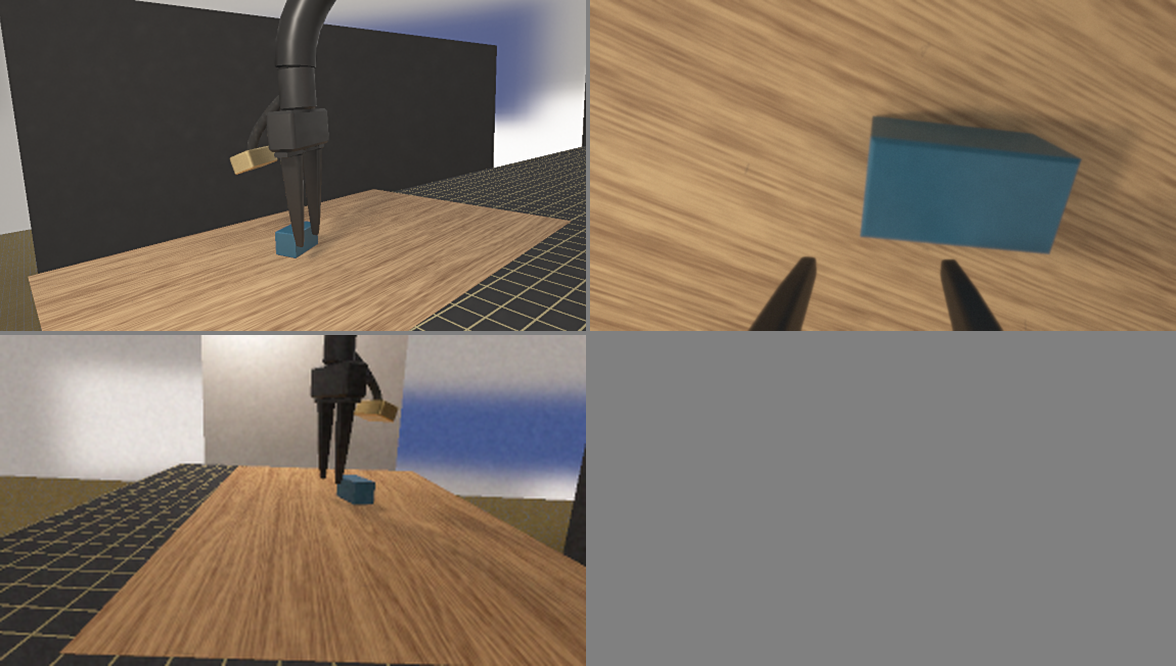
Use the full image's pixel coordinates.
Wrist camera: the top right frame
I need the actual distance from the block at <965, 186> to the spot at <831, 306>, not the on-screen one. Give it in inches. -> 3.6
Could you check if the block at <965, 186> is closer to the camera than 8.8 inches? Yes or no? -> Yes.
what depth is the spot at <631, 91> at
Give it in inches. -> 4.4
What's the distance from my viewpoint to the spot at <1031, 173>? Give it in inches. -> 3.5
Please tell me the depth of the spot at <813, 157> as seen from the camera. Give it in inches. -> 4.8
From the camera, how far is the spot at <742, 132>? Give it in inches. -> 4.6
